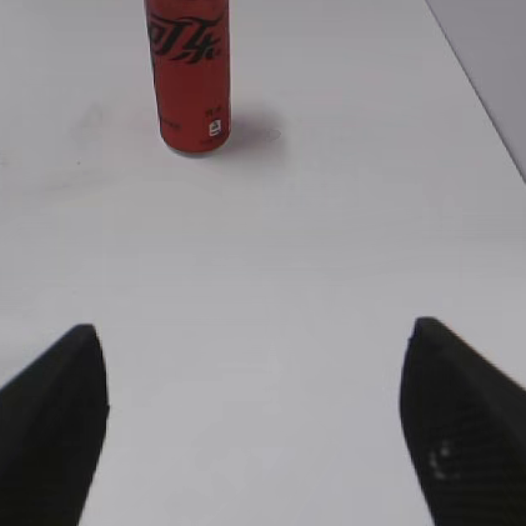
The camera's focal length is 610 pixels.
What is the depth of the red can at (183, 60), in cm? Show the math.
Physical size ~ 5.4 cm
Endpoints: (151, 61), (230, 60)
Size in the image = sqrt((230 - 151)**2 + (61 - 60)**2) = 79 px
Depth = focal length * physical size / size in the image = 610 * 5.4 / 79 = 41.7 cm
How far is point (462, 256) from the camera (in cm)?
42.2
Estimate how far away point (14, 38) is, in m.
0.559
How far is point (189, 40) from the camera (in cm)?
39.8
